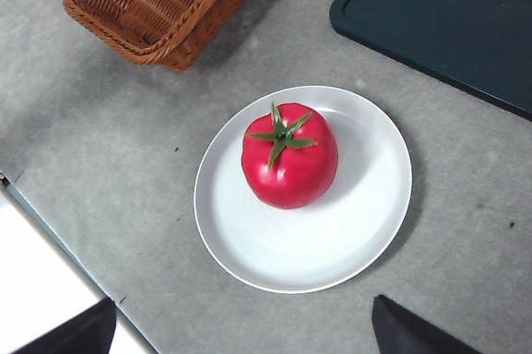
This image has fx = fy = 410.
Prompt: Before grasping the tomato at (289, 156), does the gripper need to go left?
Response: no

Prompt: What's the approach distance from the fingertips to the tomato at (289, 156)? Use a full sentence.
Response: Ignoring sideways offset, the tomato at (289, 156) is ahead of the fingertips along the tool axis by 19.9 cm.

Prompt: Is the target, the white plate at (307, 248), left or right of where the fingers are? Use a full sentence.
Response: In this image, the white plate at (307, 248) sits on the gripper's right.

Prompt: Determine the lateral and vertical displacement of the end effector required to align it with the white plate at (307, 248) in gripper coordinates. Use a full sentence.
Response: To center the white plate at (307, 248) on the tool axis, the gripper moves 5.2 cm to the right and 8.3 cm down.

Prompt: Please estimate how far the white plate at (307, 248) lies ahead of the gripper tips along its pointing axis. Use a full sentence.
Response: In the gripper's forward direction, the gap from the tips to the white plate at (307, 248) measures 20.6 cm.

